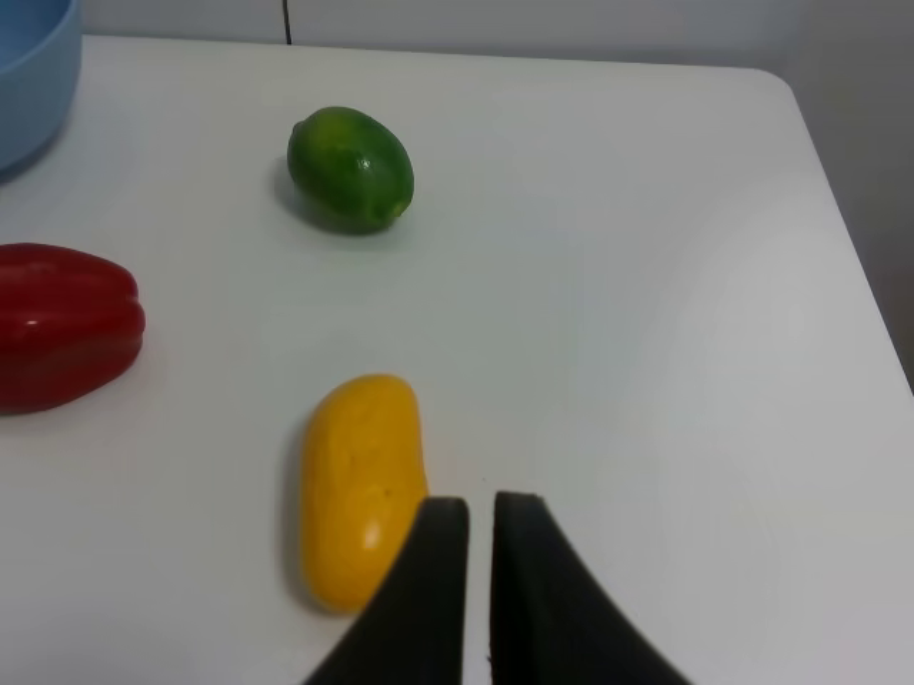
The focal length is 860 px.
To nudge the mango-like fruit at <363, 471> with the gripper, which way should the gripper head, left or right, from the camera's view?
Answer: Left
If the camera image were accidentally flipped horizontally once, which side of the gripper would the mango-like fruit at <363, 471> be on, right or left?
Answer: Right
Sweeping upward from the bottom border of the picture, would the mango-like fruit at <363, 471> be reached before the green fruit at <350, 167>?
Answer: Yes
